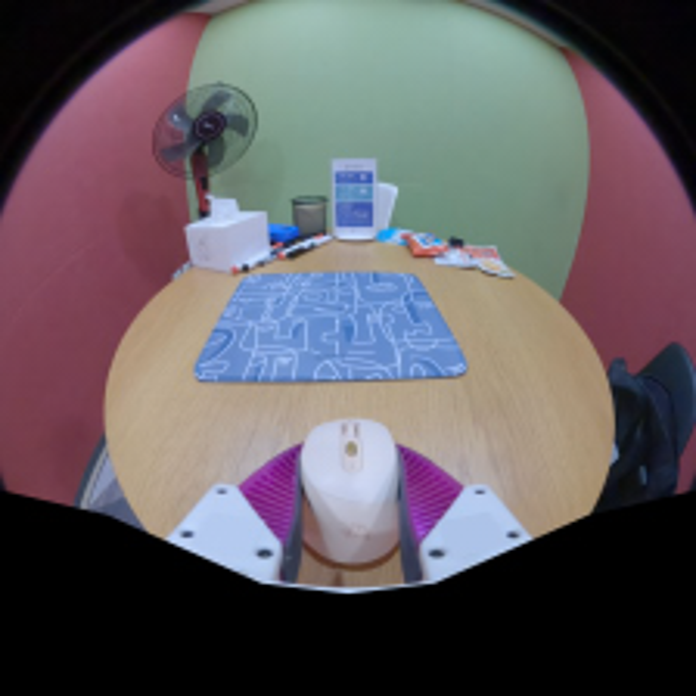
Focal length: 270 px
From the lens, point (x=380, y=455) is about 122 millimetres away.
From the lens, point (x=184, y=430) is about 205 millimetres away.
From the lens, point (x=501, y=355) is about 300 millimetres away.
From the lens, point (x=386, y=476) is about 112 millimetres away.
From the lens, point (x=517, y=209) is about 1115 millimetres away.
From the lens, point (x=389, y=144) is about 1025 millimetres away.
